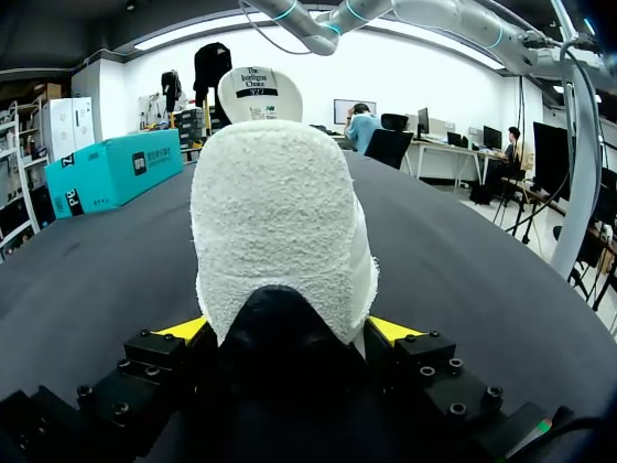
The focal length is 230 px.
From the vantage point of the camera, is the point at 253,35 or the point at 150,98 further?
the point at 150,98

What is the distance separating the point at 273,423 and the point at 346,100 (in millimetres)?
3339

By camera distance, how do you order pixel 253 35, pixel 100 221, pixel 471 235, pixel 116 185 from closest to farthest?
1. pixel 471 235
2. pixel 100 221
3. pixel 116 185
4. pixel 253 35

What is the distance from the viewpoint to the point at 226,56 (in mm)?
1737

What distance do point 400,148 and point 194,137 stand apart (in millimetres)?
2385

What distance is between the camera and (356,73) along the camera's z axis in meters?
2.71

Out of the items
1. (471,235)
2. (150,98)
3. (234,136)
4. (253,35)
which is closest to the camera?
(234,136)

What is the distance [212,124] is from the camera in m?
2.43

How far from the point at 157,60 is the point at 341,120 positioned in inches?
119.56

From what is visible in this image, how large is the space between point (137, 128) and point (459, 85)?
543.0 centimetres

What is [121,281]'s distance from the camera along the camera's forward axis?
0.17m

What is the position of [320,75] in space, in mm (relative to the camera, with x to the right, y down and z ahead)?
(198, -2145, 2691)

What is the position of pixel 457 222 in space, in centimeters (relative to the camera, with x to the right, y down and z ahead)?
(21.5, -1.4, 28.5)

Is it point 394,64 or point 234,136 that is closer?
point 234,136

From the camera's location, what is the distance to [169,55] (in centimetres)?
228.5

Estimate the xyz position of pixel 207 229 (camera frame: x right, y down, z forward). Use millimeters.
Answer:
(-31, -1, 67)

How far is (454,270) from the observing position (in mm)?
185

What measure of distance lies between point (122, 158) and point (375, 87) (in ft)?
11.10

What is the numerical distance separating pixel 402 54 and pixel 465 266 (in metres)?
3.87

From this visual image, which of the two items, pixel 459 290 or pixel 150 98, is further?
pixel 150 98

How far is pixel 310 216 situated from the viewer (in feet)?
0.21

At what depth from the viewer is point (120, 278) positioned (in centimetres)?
17.1

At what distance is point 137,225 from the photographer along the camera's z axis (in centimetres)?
28.8
